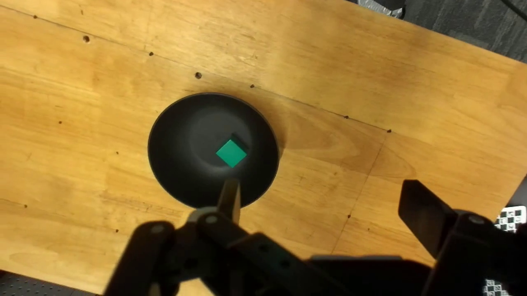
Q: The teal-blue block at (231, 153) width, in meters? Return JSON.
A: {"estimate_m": 0.033}
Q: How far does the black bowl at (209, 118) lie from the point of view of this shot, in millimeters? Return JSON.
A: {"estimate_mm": 440}
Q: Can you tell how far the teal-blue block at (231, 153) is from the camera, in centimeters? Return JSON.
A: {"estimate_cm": 43.4}
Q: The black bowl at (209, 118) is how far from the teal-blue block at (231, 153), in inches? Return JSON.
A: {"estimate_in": 2.4}
